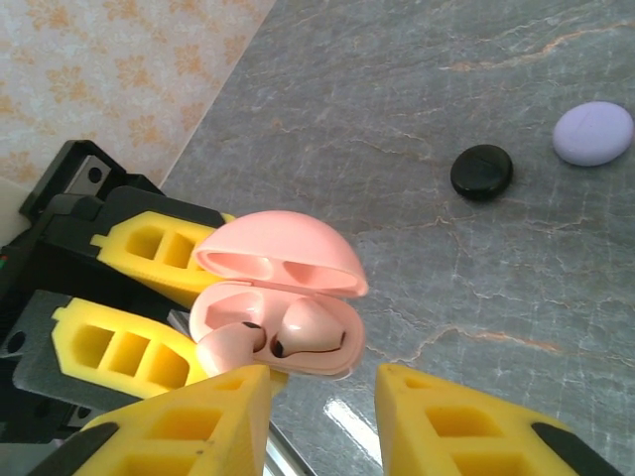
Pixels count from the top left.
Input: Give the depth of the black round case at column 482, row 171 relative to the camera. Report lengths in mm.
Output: 314 mm.
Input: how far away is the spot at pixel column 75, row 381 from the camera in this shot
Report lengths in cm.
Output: 10.1 cm.
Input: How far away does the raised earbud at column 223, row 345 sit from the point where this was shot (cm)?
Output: 9.6 cm.
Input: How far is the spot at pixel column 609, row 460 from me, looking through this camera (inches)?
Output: 9.0 in.
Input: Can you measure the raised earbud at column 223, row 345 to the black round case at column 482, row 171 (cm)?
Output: 27.9 cm.
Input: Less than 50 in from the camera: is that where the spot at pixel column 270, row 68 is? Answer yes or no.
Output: Yes.
